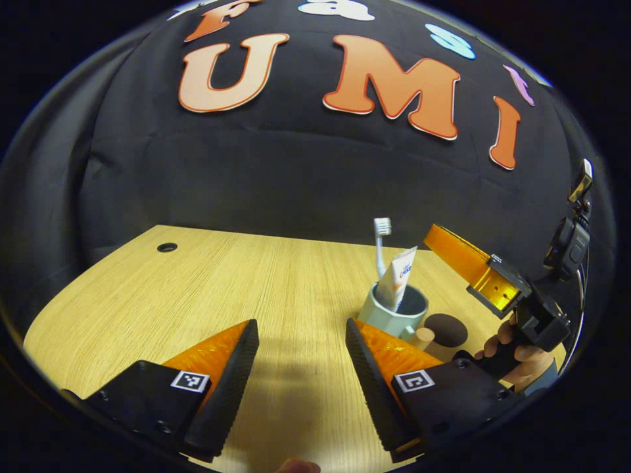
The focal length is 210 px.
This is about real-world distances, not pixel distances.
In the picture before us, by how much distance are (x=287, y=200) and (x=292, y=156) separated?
5.00 inches

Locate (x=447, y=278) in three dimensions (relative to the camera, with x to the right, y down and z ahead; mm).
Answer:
(355, 122, 471)

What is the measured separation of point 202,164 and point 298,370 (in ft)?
1.820

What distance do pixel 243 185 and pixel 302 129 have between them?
0.218 meters

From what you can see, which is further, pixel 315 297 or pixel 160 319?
pixel 315 297

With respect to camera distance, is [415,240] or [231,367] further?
[415,240]

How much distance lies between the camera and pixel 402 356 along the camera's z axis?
0.090 meters

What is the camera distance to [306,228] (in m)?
0.557

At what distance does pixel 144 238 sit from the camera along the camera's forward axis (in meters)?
0.460

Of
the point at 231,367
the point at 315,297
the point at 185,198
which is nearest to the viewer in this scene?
the point at 231,367

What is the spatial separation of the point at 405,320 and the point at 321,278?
8.83 inches

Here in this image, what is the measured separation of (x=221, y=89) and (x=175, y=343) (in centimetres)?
61.2

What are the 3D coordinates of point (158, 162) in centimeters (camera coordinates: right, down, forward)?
(-45.3, -25.2, 45.0)

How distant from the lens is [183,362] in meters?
0.072

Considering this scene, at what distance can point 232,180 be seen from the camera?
1.612 feet

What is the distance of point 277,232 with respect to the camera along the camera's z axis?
1.833ft

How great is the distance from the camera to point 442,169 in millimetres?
490

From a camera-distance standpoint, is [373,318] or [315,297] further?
[315,297]

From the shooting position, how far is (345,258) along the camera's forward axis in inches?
19.64

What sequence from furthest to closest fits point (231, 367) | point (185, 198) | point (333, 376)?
point (185, 198)
point (333, 376)
point (231, 367)

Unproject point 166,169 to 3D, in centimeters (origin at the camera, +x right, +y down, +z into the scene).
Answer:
(-42.2, -22.5, 46.3)

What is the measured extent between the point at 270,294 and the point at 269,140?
39.8 cm

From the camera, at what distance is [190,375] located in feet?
0.192
